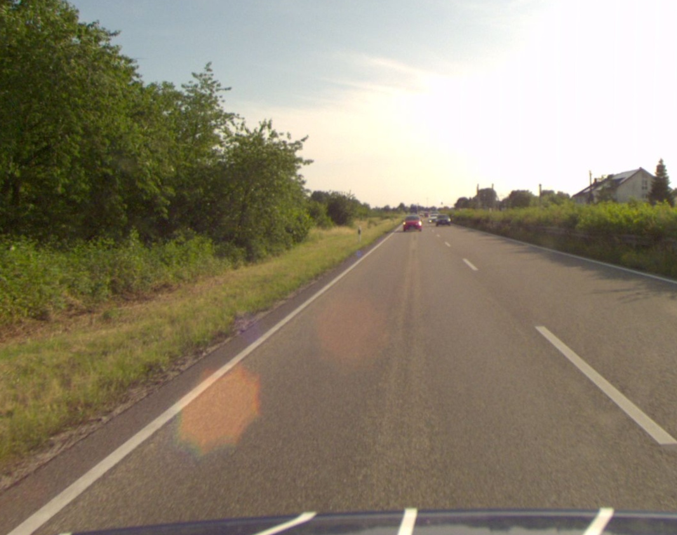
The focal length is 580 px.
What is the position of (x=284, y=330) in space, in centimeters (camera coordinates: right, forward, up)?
(-74, 897, -91)

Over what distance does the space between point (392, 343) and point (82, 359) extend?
3.88m

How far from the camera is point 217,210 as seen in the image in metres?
28.9

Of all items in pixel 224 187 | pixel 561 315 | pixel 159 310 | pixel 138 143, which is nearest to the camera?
pixel 561 315

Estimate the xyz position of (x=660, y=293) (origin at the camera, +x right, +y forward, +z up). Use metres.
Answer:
(6.14, 10.35, -0.51)

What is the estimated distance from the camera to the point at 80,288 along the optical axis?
14.1 metres

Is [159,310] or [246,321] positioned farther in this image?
[159,310]

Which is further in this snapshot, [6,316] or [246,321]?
[6,316]

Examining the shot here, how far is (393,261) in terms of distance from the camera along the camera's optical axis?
20314mm

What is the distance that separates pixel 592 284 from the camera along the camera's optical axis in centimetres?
1208

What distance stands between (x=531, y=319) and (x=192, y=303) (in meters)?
7.08

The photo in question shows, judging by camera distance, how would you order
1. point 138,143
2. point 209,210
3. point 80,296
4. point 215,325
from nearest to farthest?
point 215,325 → point 80,296 → point 138,143 → point 209,210

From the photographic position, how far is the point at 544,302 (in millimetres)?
10157

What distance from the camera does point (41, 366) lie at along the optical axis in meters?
7.55

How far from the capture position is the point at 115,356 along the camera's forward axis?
7964 mm

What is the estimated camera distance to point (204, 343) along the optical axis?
26.8 feet

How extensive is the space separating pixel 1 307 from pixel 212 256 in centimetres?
970

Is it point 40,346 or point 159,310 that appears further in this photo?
point 159,310

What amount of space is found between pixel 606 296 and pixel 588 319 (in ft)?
8.08

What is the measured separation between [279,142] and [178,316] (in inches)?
569

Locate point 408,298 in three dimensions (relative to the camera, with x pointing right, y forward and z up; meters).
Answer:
(1.47, 11.49, -0.59)

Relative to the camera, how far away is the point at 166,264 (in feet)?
58.5

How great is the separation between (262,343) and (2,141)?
38.8ft
